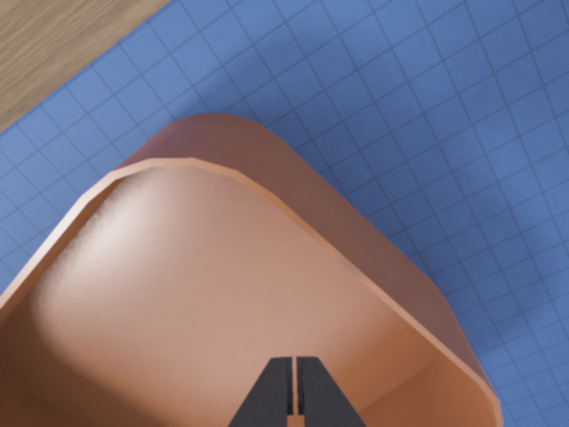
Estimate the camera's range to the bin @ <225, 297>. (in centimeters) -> Its depth is about 22.2 cm.
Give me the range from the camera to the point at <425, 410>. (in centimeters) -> It's 22.0 cm away.
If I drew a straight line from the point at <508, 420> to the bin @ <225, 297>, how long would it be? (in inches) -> The distance is about 7.6 in.
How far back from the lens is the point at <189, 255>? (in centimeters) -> That's 21.2 cm.
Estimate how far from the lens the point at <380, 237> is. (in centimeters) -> 19.7 cm from the camera.
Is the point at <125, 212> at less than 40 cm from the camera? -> Yes
